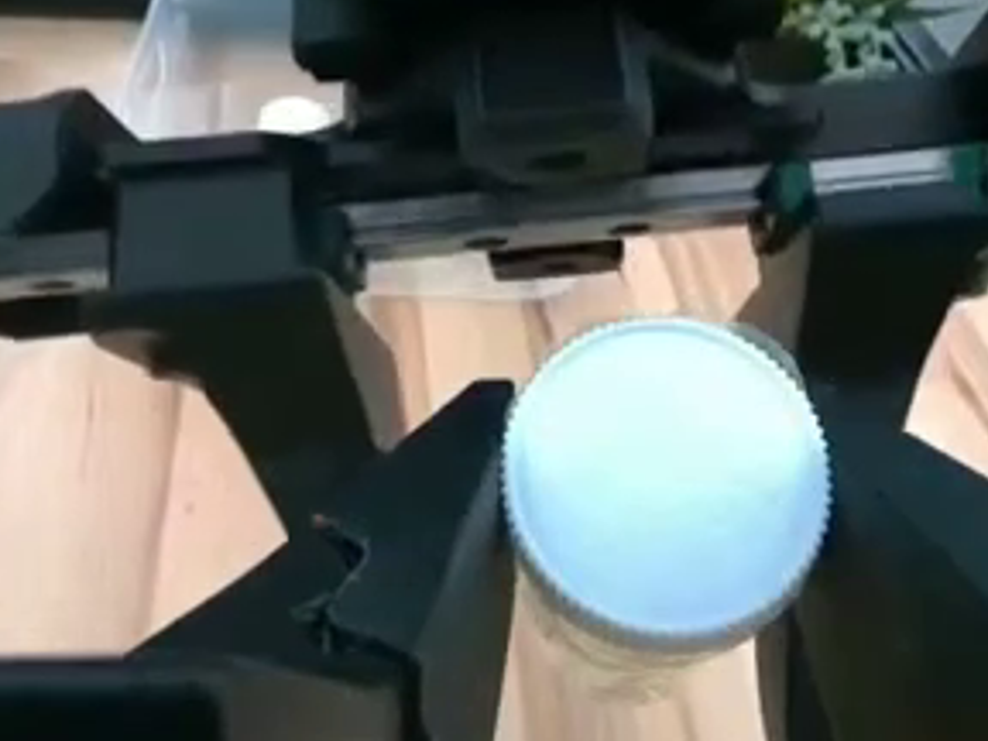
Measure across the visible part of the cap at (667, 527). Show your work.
Real size ~ 2.8 cm
Edge pixels: (667, 320), (667, 646)
Size in pixels = 646 - 320 = 326 px
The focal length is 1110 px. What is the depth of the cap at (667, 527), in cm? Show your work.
Depth = focal length * real size / size in pixels = 1110 * 2.8 / 326 = 9.5 cm
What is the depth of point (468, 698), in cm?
7.8
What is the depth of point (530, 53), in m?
0.134
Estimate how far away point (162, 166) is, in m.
0.141
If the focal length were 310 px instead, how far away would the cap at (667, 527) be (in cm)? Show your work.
Depth = focal length * real size / size in pixels = 310 * 2.8 / 326 = 2.7 cm
